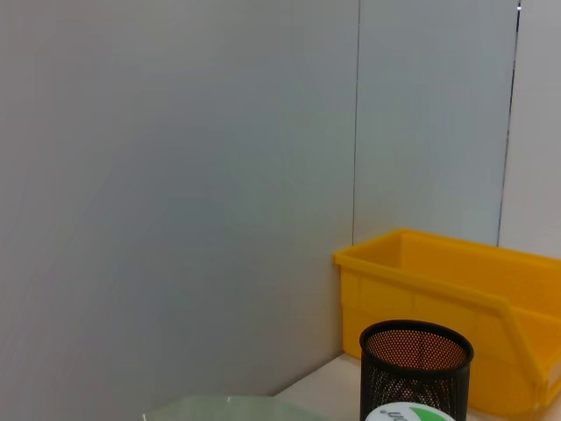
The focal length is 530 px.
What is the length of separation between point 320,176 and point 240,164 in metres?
0.110

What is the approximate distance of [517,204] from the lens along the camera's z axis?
0.856m

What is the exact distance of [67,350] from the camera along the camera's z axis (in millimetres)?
365

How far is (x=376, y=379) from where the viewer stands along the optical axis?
38.6 centimetres

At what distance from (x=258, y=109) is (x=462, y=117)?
0.387 metres

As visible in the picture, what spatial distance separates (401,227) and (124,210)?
38.5 centimetres

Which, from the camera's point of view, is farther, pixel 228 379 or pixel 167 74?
pixel 228 379

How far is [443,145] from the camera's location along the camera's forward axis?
0.703m

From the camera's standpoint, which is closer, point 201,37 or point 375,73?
point 201,37

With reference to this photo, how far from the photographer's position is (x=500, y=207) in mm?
877

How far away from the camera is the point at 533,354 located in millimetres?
442

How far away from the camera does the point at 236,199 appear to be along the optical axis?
1.487ft

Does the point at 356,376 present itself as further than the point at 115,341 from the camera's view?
Yes

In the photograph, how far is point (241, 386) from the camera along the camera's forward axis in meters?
0.496

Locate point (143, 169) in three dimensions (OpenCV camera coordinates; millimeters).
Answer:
(-94, -31, 384)

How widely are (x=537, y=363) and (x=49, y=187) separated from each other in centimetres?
39.5

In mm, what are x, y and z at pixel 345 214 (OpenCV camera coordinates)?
(76, 2, 573)

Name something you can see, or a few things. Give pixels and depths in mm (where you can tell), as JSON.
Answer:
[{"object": "bin", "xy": [421, 281], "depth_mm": 496}, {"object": "pen holder", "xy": [417, 372], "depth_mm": 365}, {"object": "bottle cap", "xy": [410, 414]}]
